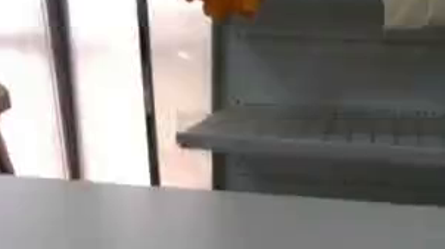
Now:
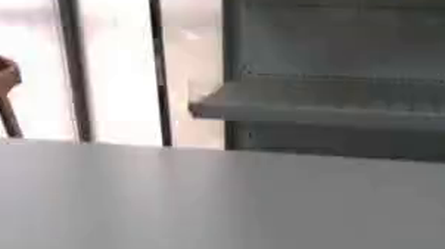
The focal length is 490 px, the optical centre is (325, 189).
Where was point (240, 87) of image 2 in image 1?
[229, 118]
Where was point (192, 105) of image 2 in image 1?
[180, 136]
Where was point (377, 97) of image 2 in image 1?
[362, 130]
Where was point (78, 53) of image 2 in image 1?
[68, 80]
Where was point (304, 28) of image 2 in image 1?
[291, 61]
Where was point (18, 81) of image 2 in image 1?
[7, 106]
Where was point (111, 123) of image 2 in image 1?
[99, 148]
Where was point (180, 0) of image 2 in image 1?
[171, 30]
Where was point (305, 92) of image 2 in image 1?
[292, 123]
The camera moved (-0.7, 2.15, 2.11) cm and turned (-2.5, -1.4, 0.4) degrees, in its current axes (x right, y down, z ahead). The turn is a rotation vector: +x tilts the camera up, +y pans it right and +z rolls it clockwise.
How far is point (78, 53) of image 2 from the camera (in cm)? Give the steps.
Same point in image 1: (68, 80)
Lens distortion: small
Corrected for the turn = (68, 80) rotated by (2.5, 1.4, -0.4) degrees = (80, 61)
Parallax in y = 61 − 53 = 8 px, too small to triangulate
Depth by eye ≈ 181.8 cm
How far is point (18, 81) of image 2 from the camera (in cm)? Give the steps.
Same point in image 1: (7, 106)
Lens distortion: small
Corrected for the turn = (7, 106) rotated by (2.5, 1.4, -0.4) degrees = (21, 87)
Parallax in y = 87 − 81 = 6 px, too small to triangulate
Depth by eye ≈ 161.0 cm
